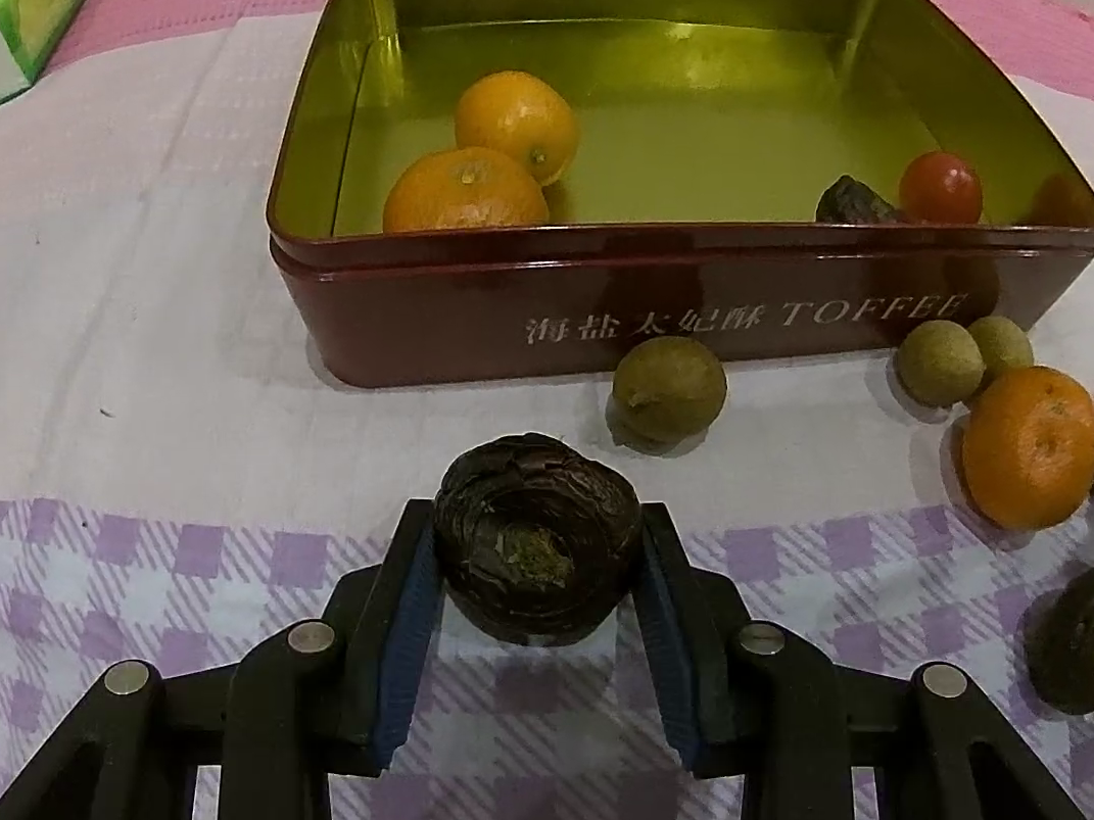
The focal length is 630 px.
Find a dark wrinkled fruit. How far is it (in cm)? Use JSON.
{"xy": [538, 531], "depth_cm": 10.4}
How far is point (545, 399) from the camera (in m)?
0.15
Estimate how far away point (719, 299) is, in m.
0.13
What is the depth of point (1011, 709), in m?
0.10
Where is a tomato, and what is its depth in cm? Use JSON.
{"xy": [941, 190], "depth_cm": 16.4}
